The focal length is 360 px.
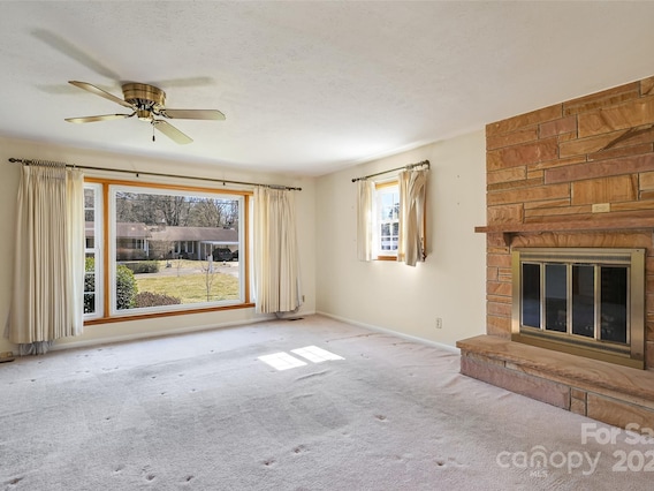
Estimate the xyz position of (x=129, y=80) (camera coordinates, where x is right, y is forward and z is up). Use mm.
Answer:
(-1418, 2615, 1188)

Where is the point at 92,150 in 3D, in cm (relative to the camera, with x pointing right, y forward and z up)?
(-294, 458, 119)

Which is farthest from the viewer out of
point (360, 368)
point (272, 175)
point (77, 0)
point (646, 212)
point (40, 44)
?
point (272, 175)

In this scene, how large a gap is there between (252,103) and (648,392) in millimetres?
3509

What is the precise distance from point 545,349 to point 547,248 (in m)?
0.89

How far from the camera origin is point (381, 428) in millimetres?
2436

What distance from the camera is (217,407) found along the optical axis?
2.78 m

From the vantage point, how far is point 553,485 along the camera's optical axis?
1.84 meters

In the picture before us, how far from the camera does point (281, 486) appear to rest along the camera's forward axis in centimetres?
186

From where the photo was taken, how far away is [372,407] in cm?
275

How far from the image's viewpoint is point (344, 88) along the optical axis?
2793 millimetres

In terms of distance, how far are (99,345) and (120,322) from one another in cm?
36

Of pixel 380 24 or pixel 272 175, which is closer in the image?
pixel 380 24

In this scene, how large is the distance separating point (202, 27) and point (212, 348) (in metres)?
3.47

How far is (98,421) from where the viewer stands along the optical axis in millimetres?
2590

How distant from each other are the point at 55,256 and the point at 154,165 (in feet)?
5.47

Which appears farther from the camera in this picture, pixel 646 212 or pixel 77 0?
pixel 646 212

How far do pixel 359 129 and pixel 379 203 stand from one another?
65.3 inches

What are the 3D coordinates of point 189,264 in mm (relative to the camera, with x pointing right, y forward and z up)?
(-2062, 5450, -286)

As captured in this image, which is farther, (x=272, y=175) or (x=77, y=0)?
(x=272, y=175)

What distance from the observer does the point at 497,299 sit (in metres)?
3.60

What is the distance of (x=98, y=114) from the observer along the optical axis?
11.1ft

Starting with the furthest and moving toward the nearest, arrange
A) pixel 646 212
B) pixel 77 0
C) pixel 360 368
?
pixel 360 368 → pixel 646 212 → pixel 77 0
